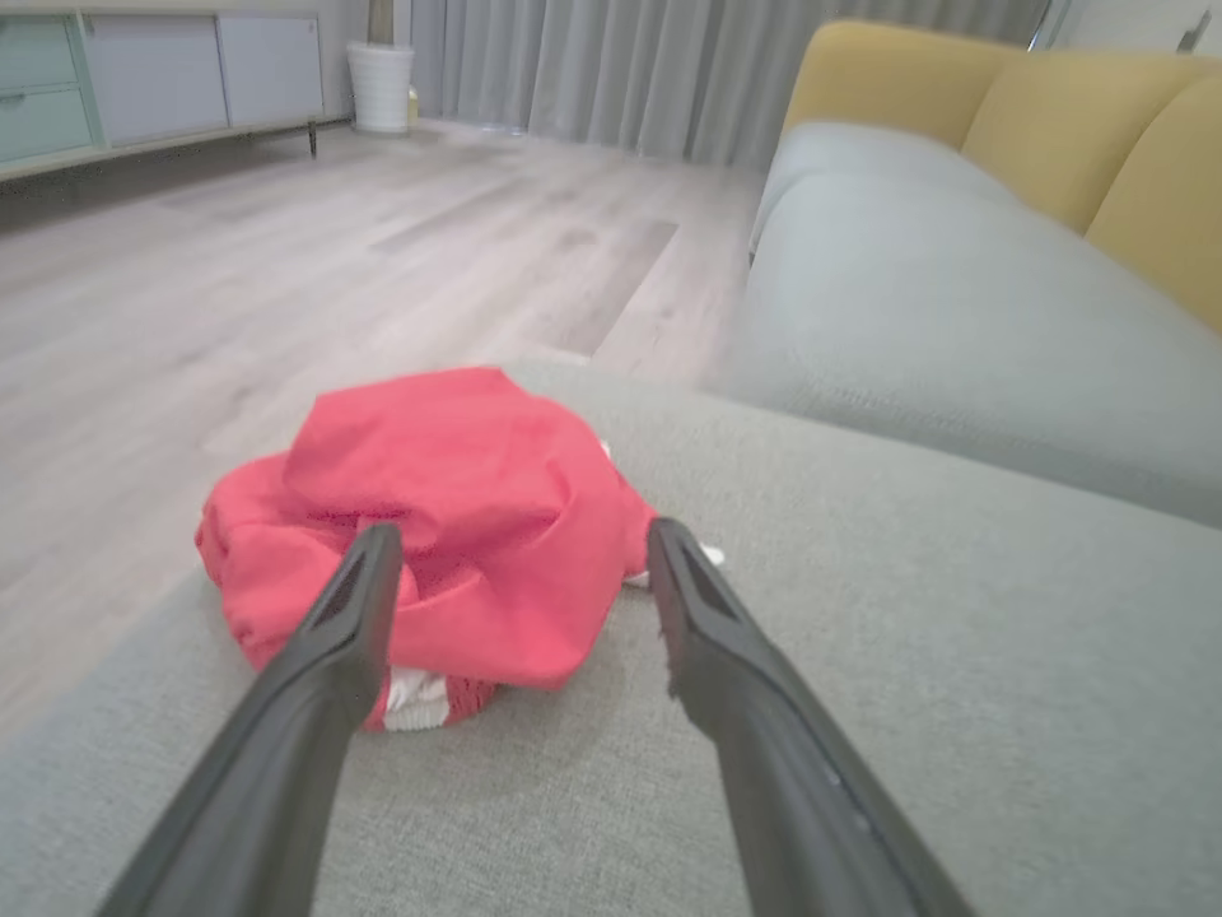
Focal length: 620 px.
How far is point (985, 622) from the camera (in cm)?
25.1
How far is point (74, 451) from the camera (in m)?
0.879
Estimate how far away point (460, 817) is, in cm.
18.1
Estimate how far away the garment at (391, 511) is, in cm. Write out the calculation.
Real size ≈ 12.4 cm
Edges: (310, 412), (537, 687)
Apparent size = √((537 - 310)² + (687 - 412)²) = 357 px
Distance from the camera = focal length × real size / apparent size = 620 × 12.4 / 357 = 21.5 cm
